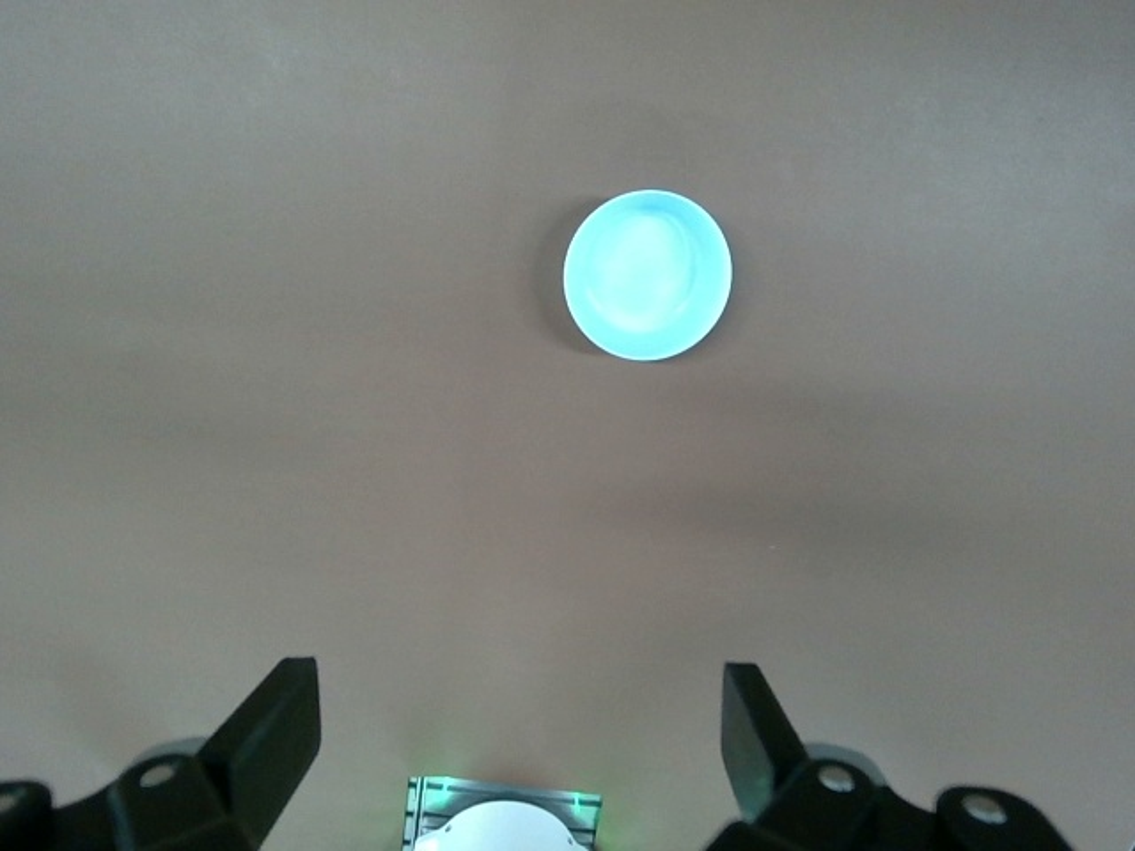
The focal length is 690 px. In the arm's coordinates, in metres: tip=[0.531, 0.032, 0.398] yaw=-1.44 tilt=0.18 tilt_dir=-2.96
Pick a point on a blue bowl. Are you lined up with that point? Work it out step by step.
Blue bowl: pixel (648, 266)
Where the gripper would land: (547, 356)
Gap right in the picture ≈ 0.079 m
Gap up in the picture ≈ 0.069 m
Picture right, in the arm's axes = (cos(yaw), sin(yaw)) = (cos(-1.44), sin(-1.44)) = (0.130, -0.991)
Picture up, in the arm's axes = (-sin(yaw), cos(yaw)) = (0.991, 0.130)
Move = gap right · picture right + gap up · picture up = 0.079 · (0.130, -0.991) + 0.069 · (0.991, 0.130) = (0.079, -0.069) m
Goal = tip + move = (0.531, 0.032) + (0.079, -0.069) = (0.610, -0.037) m
Length of the move = √(0.079² + (-0.069)²) = 0.105 m
Lined up (within 0.02 m)? 0.105 ≥ 0.02, so no
